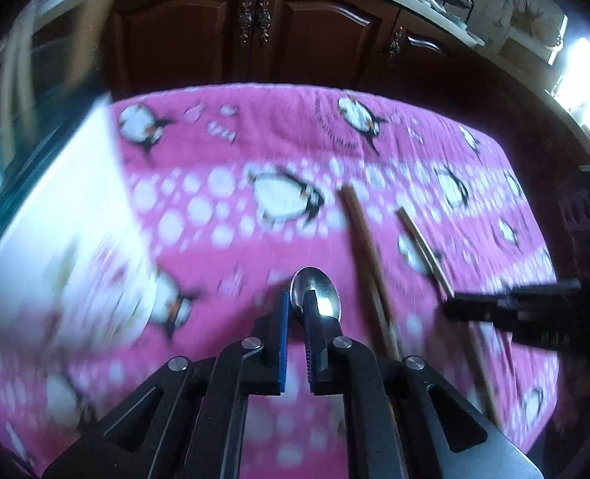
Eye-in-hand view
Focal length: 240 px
Prompt: How far away does the point at column 361, row 164 sit from the point where this was shot?
Response: About 20 centimeters.

Prompt: How far away from the viewer does the point at column 297, row 117 sit?
Response: About 18 centimeters.

Prompt: What's the camera's distance to the point at column 110, row 372?
Response: About 9 centimeters.

Prompt: Estimate how far from the lens the point at column 409, row 204 is.
Response: About 20 centimeters.

Prompt: what depth is the point at column 298, row 279 at
Response: About 14 centimeters.

Prompt: Now find how far the point at column 332, row 403 is from the point at column 299, row 316.
Response: About 6 centimeters.

